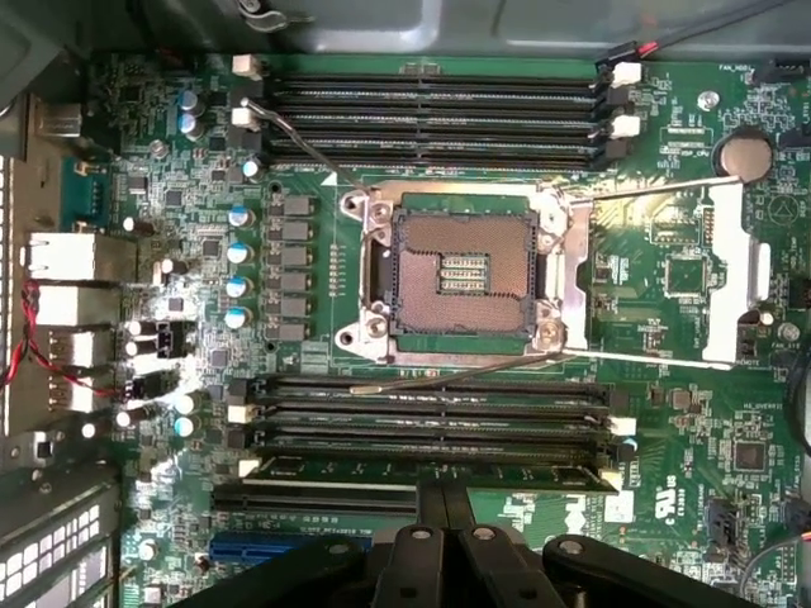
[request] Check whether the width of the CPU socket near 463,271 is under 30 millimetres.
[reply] no
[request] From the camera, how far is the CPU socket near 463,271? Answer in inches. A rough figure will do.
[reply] approx. 8 inches
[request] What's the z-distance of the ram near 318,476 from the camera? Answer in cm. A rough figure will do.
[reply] approx. 18 centimetres
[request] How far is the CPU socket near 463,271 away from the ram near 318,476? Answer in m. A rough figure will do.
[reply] approx. 0.10 metres
